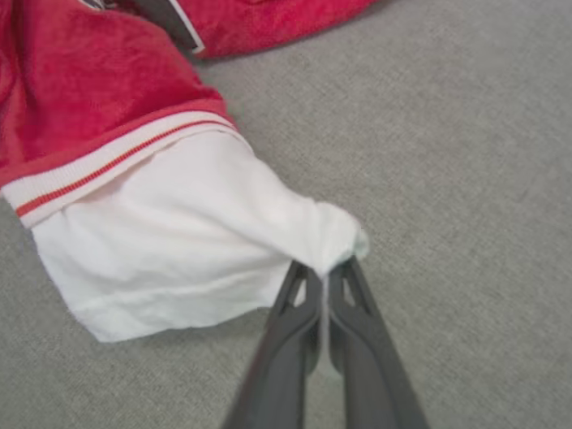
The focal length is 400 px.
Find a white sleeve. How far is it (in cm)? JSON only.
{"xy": [169, 250], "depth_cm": 12.5}
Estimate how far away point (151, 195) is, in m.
0.133
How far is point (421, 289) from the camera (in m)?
0.176
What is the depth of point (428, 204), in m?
0.190
